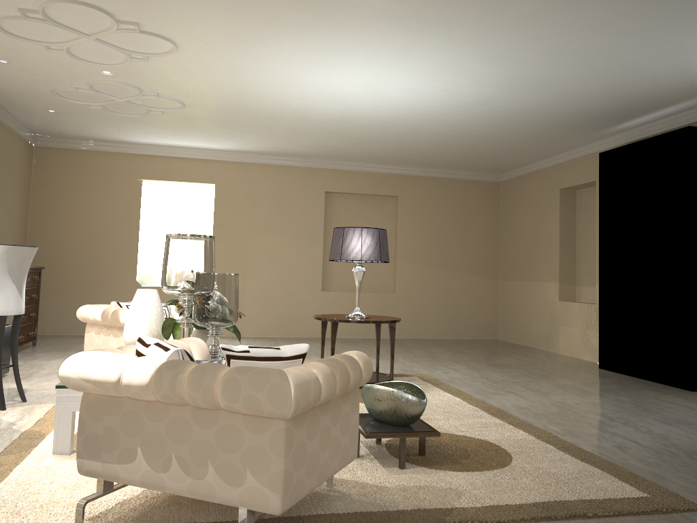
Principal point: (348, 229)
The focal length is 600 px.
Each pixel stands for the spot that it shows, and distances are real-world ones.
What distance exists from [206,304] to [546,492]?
176 centimetres

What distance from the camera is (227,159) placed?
25.6 feet

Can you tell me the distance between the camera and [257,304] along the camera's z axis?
7.79 meters

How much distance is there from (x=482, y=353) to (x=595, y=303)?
1.33m

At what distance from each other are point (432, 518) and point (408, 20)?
108 inches

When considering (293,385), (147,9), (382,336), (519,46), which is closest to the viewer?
(293,385)

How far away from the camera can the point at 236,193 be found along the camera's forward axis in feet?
25.7

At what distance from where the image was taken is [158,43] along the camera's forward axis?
4.16 m

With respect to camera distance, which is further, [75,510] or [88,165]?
[88,165]

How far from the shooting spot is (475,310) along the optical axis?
8.47m

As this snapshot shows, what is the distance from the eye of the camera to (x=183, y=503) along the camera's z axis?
6.88ft

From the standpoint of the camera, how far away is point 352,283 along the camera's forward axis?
8239 millimetres

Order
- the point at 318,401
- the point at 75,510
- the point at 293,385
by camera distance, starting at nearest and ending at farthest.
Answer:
the point at 293,385
the point at 318,401
the point at 75,510

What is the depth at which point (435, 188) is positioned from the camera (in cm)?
845

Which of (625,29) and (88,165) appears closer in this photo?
(625,29)

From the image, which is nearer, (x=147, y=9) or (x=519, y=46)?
(x=147, y=9)

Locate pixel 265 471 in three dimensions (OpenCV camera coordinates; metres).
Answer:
(-0.23, 0.67, 1.67)

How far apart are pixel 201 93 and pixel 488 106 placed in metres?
2.53

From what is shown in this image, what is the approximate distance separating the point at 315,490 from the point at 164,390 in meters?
0.82

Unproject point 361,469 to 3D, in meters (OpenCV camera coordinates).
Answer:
(0.05, 1.01, 2.53)

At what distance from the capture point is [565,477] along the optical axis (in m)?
2.53

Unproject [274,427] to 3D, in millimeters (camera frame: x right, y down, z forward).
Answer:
(-206, 552, 1680)

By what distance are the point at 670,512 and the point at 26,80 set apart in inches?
211
